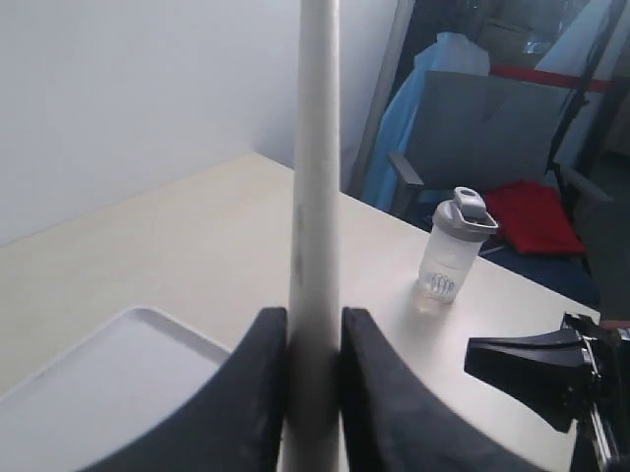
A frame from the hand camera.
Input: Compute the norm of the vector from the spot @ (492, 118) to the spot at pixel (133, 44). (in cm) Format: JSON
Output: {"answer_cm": 134.8}
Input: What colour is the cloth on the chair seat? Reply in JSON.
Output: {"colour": "red"}
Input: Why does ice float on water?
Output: Ice floats because it is less dense than liquid water.
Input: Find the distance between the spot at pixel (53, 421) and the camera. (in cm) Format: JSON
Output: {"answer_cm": 44.9}
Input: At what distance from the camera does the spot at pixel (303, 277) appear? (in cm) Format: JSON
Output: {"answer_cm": 11.0}
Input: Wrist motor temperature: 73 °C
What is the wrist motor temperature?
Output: 73 °C
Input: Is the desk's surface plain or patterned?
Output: Plain
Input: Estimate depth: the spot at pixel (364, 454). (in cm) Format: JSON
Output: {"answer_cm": 7.7}
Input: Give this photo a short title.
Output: Gripper above an office desk
